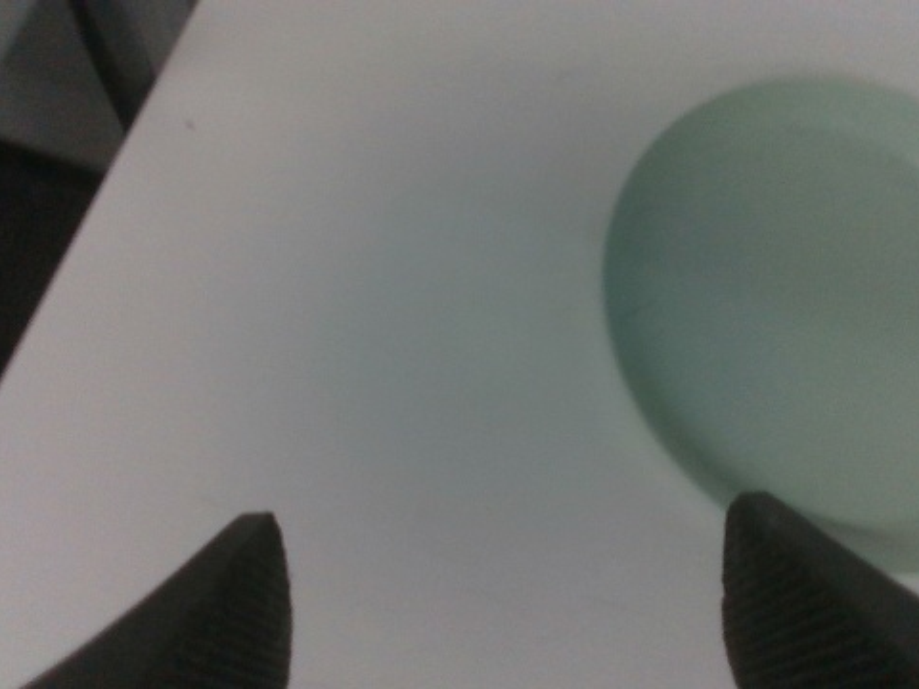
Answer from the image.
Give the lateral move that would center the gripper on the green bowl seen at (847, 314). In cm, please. right: 13.6 centimeters
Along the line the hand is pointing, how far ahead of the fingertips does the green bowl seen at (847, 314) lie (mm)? around 218 millimeters
